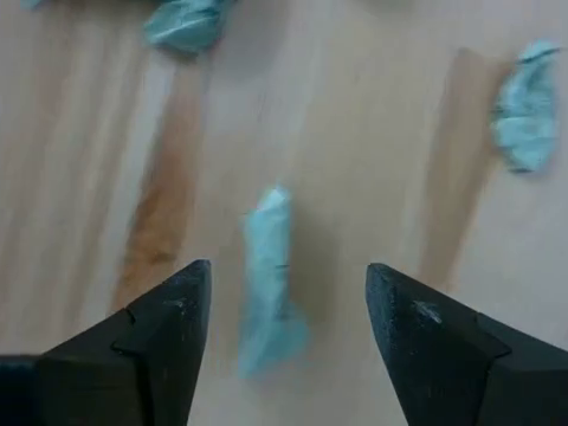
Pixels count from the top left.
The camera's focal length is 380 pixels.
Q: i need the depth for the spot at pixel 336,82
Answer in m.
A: Approx. 0.132 metres
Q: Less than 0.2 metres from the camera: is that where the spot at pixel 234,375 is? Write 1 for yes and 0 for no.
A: 1
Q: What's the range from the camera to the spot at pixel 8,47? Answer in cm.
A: Approx. 10.3 centimetres
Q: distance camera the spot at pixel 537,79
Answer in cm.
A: Approx. 15.1 centimetres
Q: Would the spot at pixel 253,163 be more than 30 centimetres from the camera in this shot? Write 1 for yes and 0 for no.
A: 0
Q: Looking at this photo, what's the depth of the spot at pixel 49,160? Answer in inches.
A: Approx. 4.2 inches
